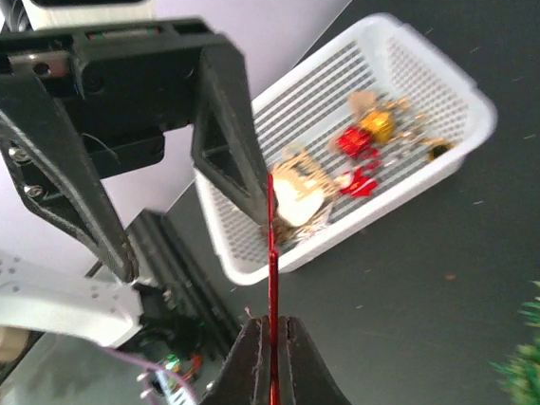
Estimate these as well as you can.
The distance between the lens and the spot at pixel (x=69, y=64) is 0.143 meters.
The distance between the lens and the spot at pixel (x=526, y=264) is 0.397 meters.
The distance between the lens and the spot at pixel (x=100, y=388) is 0.640 meters.
The distance between the lens and the spot at pixel (x=123, y=130) is 0.175 meters.
The distance between the lens and the spot at pixel (x=377, y=173) is 0.522 meters.
The distance between the lens and the spot at pixel (x=409, y=151) is 0.508 meters.
